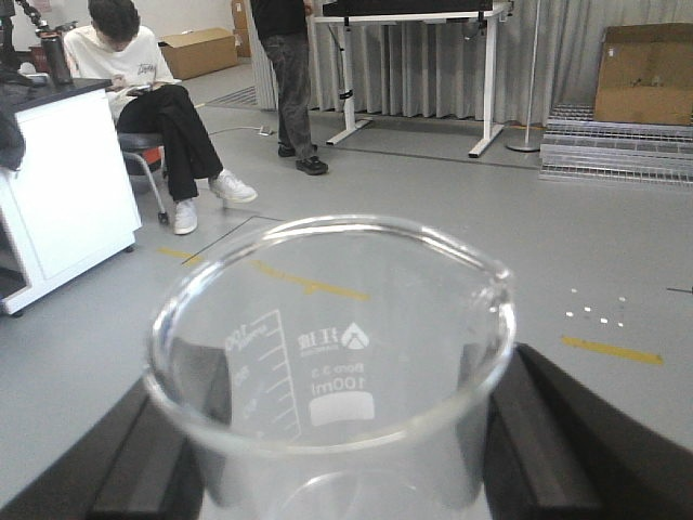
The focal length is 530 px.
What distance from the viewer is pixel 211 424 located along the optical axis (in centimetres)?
9.3

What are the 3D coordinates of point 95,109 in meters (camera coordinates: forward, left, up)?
(2.227, 1.023, 0.545)

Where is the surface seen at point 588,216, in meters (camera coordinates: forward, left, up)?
(2.521, -1.144, 0.121)

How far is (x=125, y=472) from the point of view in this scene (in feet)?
0.264

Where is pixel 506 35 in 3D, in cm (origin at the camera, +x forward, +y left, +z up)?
(367.1, -110.3, 141.0)

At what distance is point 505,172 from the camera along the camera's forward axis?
310.0 cm

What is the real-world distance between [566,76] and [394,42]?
1243 mm

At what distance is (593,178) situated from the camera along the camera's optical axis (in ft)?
9.572

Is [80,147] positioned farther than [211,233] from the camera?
No

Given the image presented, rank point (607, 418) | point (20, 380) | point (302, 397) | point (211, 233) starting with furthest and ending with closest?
1. point (211, 233)
2. point (20, 380)
3. point (302, 397)
4. point (607, 418)

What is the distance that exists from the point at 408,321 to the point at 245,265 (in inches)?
1.63

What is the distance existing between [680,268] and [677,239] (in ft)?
0.815

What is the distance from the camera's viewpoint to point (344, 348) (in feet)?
0.438

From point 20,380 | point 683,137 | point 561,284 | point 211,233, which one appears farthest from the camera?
point 683,137

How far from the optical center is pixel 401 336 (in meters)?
0.131

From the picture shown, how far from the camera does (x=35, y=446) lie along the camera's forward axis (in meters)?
1.503

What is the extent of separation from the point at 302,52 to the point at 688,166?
7.209 feet

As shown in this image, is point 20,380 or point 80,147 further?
point 80,147

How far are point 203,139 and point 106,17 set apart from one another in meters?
0.656

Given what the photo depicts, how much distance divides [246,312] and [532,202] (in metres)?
2.773

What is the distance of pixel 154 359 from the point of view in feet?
0.400

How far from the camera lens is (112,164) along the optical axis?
2346 millimetres
